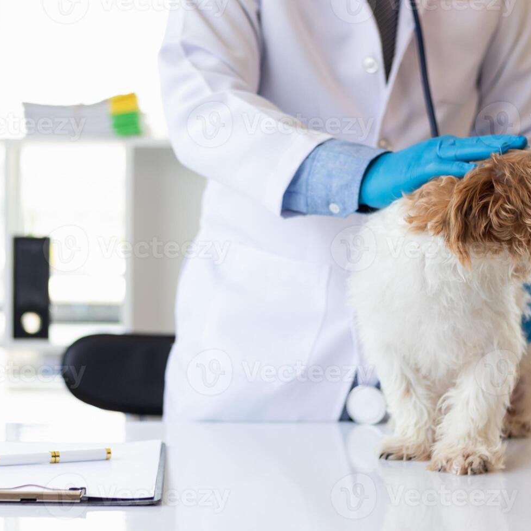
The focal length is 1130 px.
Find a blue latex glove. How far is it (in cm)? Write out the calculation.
Pixel: (428, 164)
Edge pixels: (360, 188), (523, 136)
Apparent size = √((523 − 360)² + (188 − 136)²) = 171 px
Real size ≈ 15.9 cm
Distance = focal length × real size / apparent size = 1130 × 15.9 / 171 = 105.1 cm
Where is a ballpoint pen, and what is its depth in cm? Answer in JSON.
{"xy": [41, 458], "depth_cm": 106.6}
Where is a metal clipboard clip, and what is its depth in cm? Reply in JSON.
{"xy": [30, 494], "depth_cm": 97.7}
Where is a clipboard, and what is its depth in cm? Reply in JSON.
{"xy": [45, 476], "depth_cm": 102.8}
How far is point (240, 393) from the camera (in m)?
1.324
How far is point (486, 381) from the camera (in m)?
1.128
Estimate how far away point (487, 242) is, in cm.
101.1
